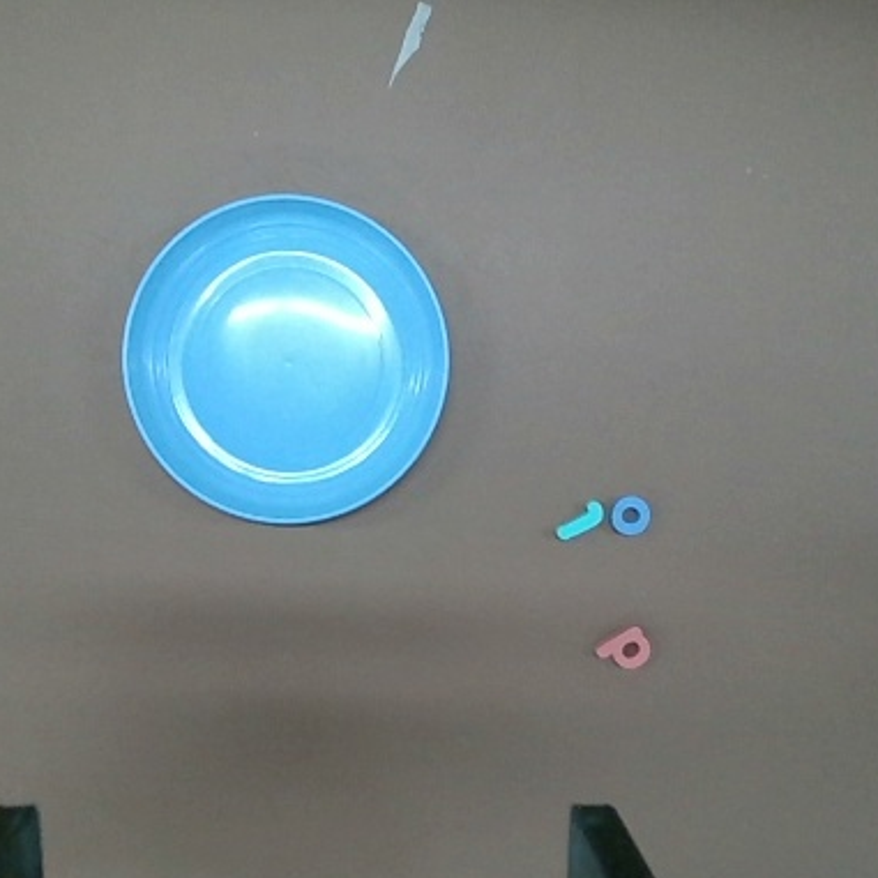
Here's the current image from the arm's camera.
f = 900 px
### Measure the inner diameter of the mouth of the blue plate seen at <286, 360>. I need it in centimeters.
18.6

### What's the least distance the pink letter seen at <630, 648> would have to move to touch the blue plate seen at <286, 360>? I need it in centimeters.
17.1

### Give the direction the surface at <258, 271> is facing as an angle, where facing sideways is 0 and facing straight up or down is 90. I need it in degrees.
85

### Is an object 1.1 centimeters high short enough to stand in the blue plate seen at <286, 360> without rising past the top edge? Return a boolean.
True

